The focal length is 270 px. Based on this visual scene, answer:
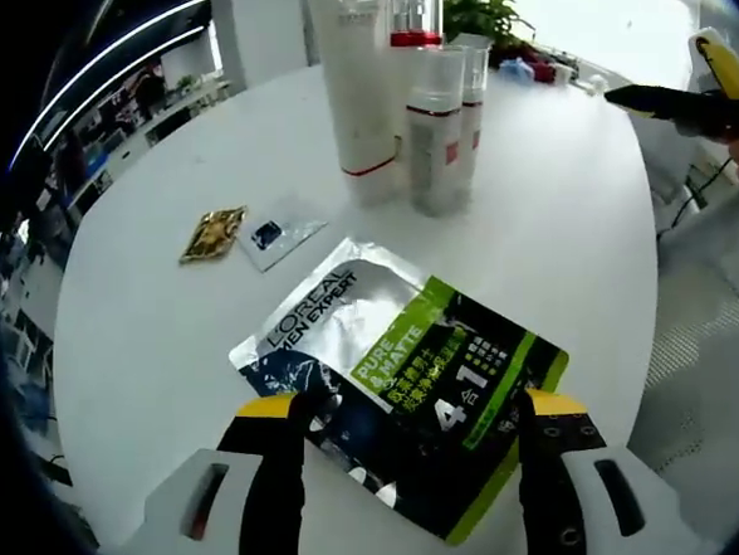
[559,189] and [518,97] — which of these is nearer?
[559,189]

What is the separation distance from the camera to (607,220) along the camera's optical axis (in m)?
0.17

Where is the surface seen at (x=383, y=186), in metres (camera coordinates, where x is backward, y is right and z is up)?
(-0.195, 0.010, 0.069)

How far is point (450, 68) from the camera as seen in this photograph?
10.7 cm

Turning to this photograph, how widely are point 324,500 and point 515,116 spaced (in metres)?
0.50

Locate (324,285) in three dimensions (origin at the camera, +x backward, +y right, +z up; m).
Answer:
(-0.162, -0.027, -0.005)

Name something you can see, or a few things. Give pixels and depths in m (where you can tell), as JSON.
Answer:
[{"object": "small clear sachet", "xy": [275, 234]}, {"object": "red-collared pump bottle", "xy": [415, 35]}, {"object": "small gold sachet", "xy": [213, 233], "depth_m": 0.214}, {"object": "white tube", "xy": [352, 79], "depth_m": 0.124}]

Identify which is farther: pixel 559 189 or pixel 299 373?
pixel 559 189

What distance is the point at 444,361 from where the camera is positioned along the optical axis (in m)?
0.12

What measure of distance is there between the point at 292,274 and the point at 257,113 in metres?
0.48

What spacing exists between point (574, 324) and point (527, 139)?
0.27m

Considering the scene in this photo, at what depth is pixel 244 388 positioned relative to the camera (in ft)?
0.43

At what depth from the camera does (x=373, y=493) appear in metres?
0.09

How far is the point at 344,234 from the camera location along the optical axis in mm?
190

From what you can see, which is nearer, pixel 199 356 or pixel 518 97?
pixel 199 356

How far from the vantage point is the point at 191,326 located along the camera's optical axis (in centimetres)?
16.0

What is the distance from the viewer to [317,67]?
784 mm

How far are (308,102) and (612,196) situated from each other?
519 mm
